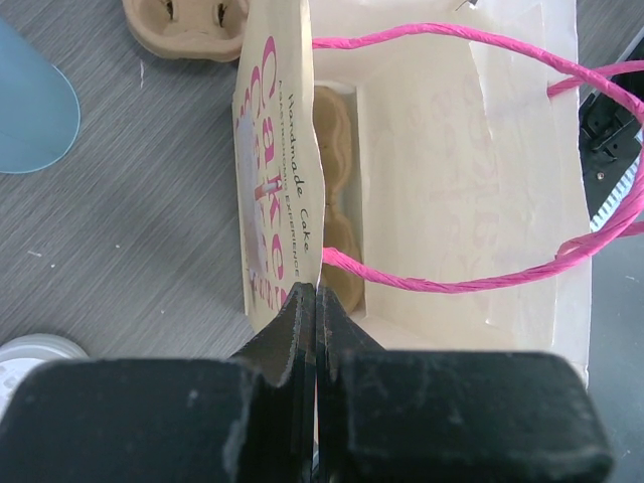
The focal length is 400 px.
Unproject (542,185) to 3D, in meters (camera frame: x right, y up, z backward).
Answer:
(0.121, 0.032, -0.216)

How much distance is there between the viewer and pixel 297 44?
13.2 centimetres

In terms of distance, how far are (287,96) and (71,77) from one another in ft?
0.995

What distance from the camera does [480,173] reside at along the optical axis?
251 mm

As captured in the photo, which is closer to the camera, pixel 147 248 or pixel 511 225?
pixel 511 225

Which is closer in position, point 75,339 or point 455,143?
point 455,143

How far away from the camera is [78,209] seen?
35.2cm

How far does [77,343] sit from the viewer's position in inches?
14.03

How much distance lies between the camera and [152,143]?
36.5 cm

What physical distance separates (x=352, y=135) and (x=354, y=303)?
16.9 cm

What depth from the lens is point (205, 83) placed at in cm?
37.5

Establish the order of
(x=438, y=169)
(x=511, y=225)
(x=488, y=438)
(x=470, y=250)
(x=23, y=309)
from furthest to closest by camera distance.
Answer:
(x=23, y=309) > (x=438, y=169) > (x=470, y=250) > (x=511, y=225) > (x=488, y=438)

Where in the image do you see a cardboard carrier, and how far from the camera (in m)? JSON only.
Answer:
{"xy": [334, 181], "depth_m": 0.390}

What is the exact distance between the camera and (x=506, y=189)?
23.5 centimetres

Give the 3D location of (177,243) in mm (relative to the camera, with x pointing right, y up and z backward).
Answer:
(-138, 1, -375)

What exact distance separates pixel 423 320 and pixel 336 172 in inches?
6.48

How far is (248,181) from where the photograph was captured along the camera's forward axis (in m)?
0.291

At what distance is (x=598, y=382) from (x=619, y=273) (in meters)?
0.146
